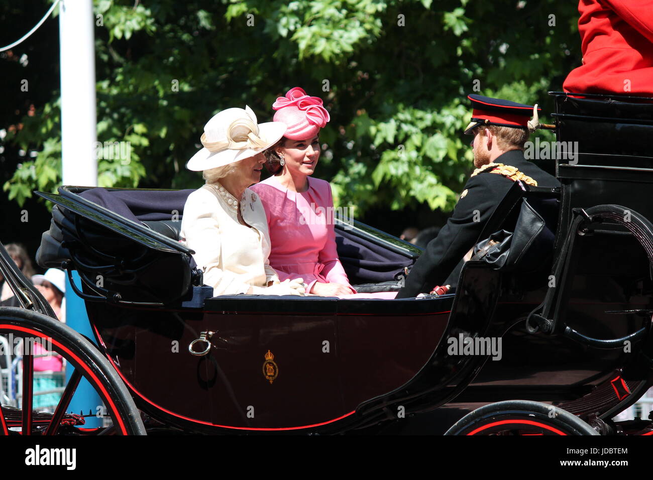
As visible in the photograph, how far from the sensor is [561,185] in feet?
15.7

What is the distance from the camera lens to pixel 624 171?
4660mm

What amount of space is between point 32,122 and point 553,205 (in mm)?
8524

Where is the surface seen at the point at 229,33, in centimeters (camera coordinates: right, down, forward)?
(-79, -168, 1315)

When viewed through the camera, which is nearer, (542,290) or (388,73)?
(542,290)

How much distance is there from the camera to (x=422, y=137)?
11.8 metres

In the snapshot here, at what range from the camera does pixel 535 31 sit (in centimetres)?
1257

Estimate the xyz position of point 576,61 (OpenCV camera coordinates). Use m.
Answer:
(2.01, -1.44, 12.96)

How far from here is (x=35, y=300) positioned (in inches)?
240

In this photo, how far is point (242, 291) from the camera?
19.4 feet

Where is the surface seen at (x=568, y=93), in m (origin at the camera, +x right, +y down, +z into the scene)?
(0.70, -0.42, 4.63)

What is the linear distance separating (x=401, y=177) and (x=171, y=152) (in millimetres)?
2584

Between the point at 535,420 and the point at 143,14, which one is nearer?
the point at 535,420

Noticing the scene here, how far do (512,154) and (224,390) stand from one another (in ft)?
4.53

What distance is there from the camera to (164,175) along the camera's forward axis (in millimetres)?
14187

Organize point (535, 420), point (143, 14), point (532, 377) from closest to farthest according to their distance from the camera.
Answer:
point (535, 420)
point (532, 377)
point (143, 14)

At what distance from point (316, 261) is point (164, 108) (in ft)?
18.9

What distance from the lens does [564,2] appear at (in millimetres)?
11797

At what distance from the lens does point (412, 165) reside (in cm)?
1191

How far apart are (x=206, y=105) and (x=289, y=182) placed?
5780 mm

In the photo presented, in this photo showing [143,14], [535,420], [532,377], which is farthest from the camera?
[143,14]

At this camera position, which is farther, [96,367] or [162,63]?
[162,63]
